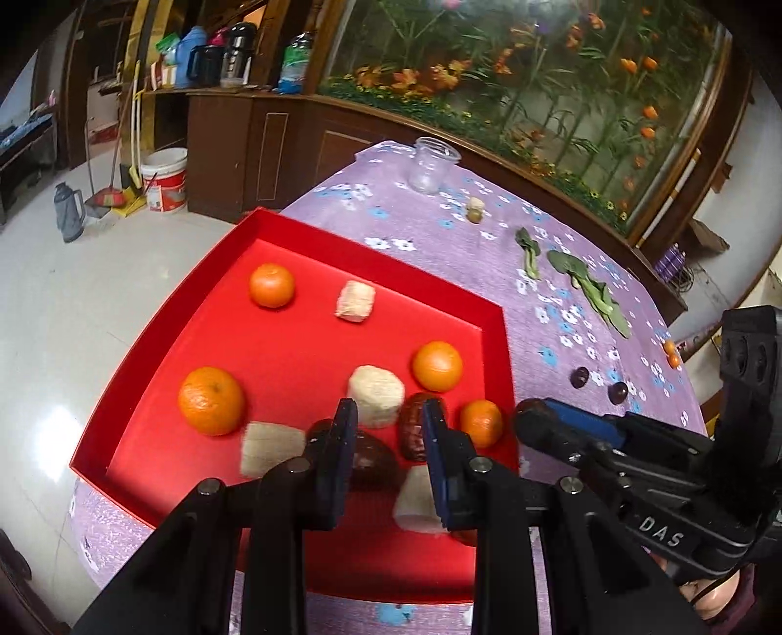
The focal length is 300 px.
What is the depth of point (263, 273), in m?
0.19
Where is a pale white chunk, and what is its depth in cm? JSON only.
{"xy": [376, 389], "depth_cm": 17.3}
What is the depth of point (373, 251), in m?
0.24
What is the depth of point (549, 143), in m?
1.07
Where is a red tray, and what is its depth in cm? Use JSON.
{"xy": [294, 358], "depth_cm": 19.1}
